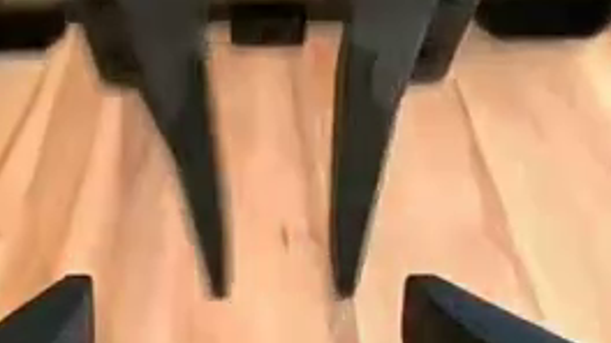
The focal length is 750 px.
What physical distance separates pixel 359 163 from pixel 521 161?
0.32 meters

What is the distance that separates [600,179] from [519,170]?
0.142ft

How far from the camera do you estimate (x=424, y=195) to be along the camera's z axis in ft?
1.40

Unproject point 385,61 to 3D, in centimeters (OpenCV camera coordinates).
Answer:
(1.6, -2.4, 16.6)

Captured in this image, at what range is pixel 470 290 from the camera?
1.241 ft

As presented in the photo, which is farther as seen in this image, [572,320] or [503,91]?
[503,91]

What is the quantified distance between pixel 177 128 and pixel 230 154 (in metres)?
0.29

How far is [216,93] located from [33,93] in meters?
0.12

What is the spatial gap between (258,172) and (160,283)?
9.8cm

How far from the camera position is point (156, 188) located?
418mm

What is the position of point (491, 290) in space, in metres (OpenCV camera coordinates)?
(0.088, 0.058, 0.379)

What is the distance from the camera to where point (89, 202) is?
406 millimetres

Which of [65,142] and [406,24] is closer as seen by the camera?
[406,24]

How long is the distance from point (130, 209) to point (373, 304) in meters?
0.14

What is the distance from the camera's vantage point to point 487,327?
8.9cm

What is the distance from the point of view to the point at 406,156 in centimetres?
45.4

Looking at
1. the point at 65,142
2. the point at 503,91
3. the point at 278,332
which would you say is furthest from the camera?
the point at 503,91

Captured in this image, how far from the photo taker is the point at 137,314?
35.0cm

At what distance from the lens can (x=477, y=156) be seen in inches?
18.01

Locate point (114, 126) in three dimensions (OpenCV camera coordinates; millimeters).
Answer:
(-120, -28, 459)

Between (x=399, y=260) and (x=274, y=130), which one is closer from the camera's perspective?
(x=399, y=260)

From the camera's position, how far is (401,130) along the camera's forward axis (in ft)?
1.55

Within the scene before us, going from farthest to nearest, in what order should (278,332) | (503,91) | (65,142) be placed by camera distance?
(503,91)
(65,142)
(278,332)
